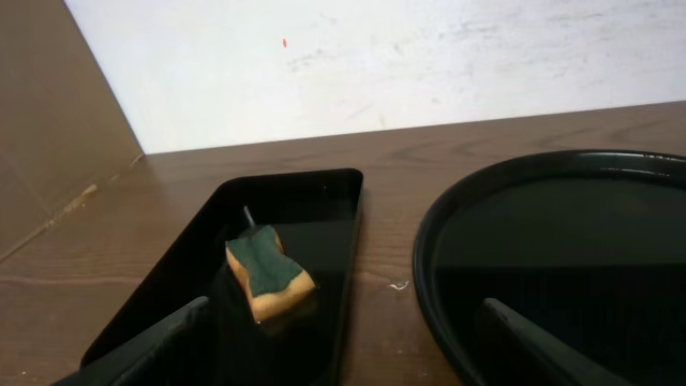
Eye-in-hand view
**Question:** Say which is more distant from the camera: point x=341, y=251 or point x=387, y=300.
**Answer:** Point x=341, y=251.

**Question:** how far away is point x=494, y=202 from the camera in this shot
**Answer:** 39.0cm.

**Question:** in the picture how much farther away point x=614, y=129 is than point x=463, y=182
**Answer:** 9.2cm.

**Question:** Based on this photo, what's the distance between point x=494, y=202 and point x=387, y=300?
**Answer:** 17.8cm.

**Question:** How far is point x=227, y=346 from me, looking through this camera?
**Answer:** 28.7cm.

